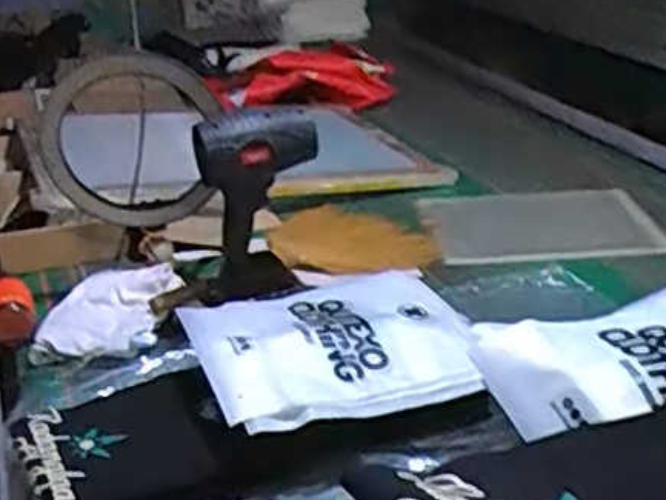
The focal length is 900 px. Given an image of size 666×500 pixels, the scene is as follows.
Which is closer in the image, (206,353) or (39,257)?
(206,353)

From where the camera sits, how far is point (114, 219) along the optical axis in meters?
1.532

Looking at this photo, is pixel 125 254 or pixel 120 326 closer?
pixel 120 326

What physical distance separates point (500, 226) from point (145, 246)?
62.5 cm

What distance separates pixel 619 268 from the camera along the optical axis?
145.8 cm

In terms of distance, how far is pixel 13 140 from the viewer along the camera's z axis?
7.154ft

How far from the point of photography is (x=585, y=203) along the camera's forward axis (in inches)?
64.35

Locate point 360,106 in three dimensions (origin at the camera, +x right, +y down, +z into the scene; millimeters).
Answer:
(71, -370, 2362)

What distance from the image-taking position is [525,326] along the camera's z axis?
3.129ft

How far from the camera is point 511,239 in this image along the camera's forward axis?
1.592 m

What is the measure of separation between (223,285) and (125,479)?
1.500 ft

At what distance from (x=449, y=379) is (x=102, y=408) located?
1.339ft

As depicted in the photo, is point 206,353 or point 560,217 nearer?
point 206,353

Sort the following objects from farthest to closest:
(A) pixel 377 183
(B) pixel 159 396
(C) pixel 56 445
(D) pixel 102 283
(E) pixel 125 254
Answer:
(A) pixel 377 183
(E) pixel 125 254
(D) pixel 102 283
(B) pixel 159 396
(C) pixel 56 445

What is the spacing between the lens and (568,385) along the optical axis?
891 millimetres

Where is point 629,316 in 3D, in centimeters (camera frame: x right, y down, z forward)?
(32.6, 7.3, 99.5)

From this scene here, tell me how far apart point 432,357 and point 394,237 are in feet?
1.726

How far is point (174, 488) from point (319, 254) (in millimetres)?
628

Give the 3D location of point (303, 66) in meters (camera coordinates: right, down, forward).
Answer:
(-0.079, -0.482, 2.401)

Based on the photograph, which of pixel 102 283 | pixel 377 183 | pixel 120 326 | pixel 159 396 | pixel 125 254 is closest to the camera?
pixel 159 396

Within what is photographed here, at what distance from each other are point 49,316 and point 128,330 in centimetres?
14.1

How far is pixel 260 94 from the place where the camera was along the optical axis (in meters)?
2.317

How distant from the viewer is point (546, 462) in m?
0.536
